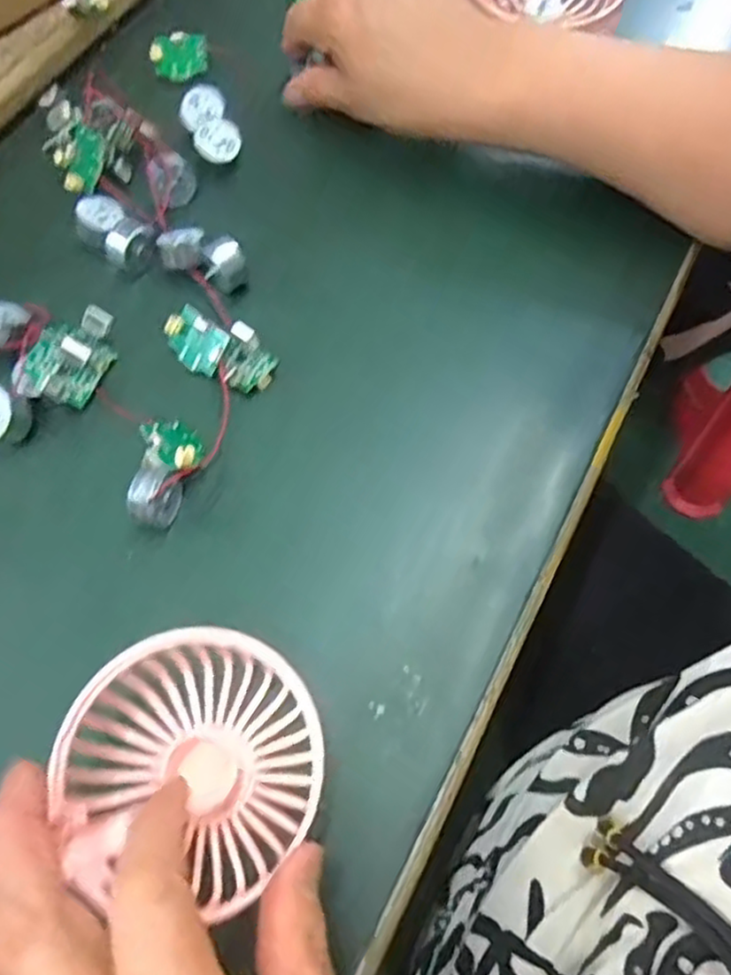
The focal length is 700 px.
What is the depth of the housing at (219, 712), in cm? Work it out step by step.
Edges: (207, 625), (208, 925)
Actual size ≈ 10.5 cm
Size in the image = sqrt((208 - 207)^2 + (925 - 625)^2) = 300 px
Depth = focal length * actual size / size in the image = 700 * 10.5 / 300 = 24.5 cm
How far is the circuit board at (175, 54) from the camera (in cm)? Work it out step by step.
Edges: (149, 57), (208, 57)
Actual size ≈ 3.6 cm
Size in the image = 208 - 149 = 59 px
Depth = focal length * actual size / size in the image = 700 * 3.6 / 59 = 42.7 cm
